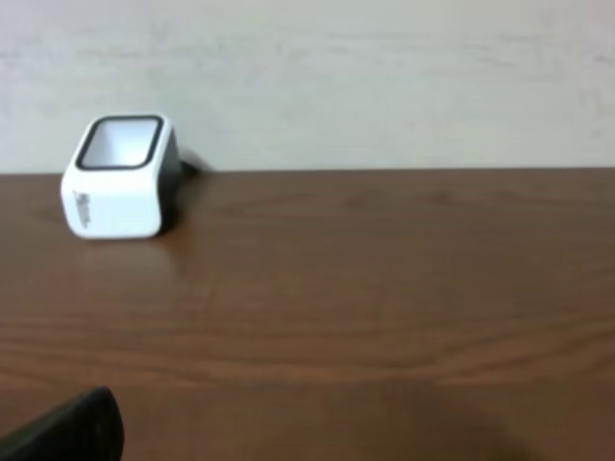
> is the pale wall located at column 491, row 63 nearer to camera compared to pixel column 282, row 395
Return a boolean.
False
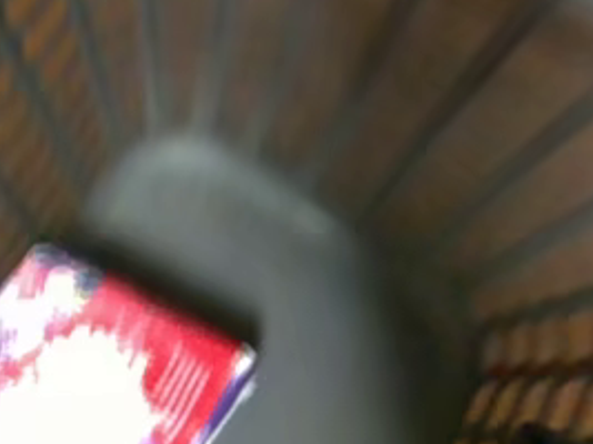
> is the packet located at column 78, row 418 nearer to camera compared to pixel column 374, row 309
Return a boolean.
True
